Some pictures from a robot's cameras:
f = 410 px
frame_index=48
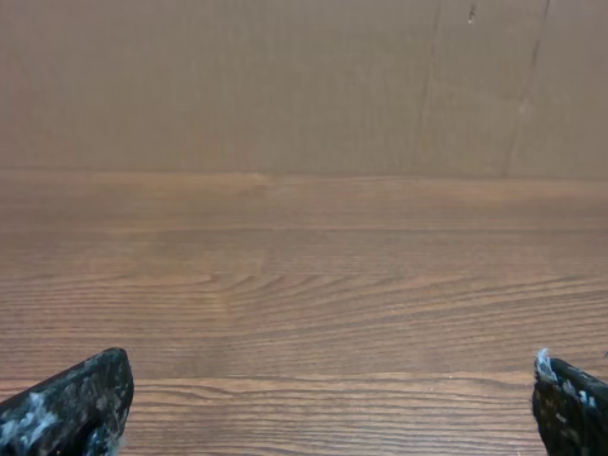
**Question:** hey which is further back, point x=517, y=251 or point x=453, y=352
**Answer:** Point x=517, y=251 is further.

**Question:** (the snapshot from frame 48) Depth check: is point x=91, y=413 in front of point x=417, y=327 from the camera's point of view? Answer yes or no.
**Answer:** yes

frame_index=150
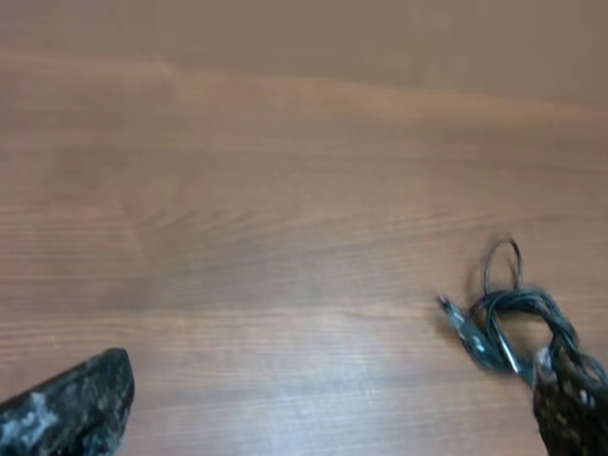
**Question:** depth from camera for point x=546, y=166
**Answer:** It's about 23.0 inches away.

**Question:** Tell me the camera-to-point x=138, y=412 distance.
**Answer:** Depth: 13.3 inches.

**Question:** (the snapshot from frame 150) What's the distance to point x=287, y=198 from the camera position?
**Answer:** 18.9 inches from the camera.

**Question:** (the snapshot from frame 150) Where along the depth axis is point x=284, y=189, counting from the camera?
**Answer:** About 19.2 inches from the camera.

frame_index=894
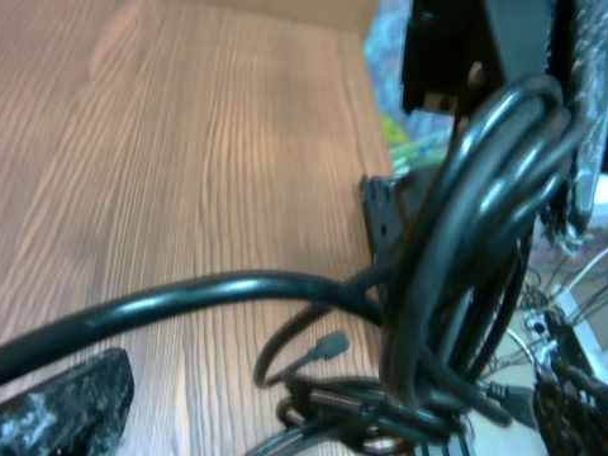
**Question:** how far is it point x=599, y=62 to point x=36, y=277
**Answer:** ~18.0 inches

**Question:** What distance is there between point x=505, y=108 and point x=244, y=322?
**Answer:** approx 14.9 inches

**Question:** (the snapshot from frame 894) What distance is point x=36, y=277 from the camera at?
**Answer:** Depth: 16.0 inches.

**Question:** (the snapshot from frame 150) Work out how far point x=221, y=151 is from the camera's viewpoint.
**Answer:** Depth: 20.0 inches.

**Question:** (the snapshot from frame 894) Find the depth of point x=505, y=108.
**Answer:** Looks like 2.8 inches.

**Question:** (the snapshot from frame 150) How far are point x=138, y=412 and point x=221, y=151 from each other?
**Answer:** Around 11.6 inches, point to point.

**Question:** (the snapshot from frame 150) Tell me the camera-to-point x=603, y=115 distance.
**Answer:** Point x=603, y=115 sits about 27.2 inches away.

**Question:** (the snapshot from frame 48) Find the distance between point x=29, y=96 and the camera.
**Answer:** Close to 22.7 inches.

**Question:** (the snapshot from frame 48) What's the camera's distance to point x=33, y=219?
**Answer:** It's 19.8 inches away.

